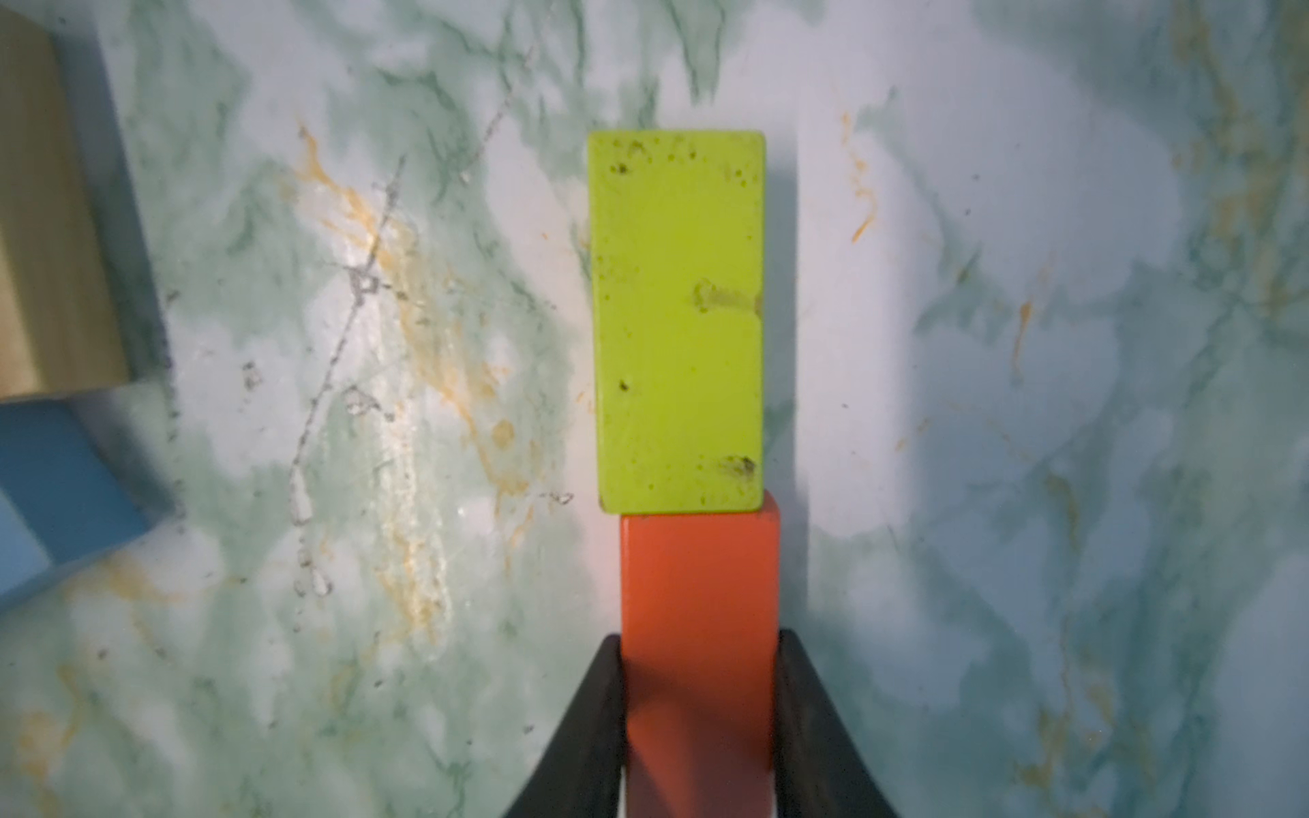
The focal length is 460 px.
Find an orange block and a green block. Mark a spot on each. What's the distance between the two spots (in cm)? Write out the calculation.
Orange block: at (697, 560), depth ≈ 8.1 cm
Green block: at (675, 183), depth ≈ 7.4 cm
Offset in the image plane ≈ 5.9 cm
Depth offset = 8.1 − 7.4 = 0.7 cm
Straight-line distance = √(offset in the image plane² + depth offset²) = √(5.9² + 0.7²) = 5.9 cm
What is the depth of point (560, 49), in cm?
8.5
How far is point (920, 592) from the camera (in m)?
0.102
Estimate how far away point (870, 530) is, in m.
0.100
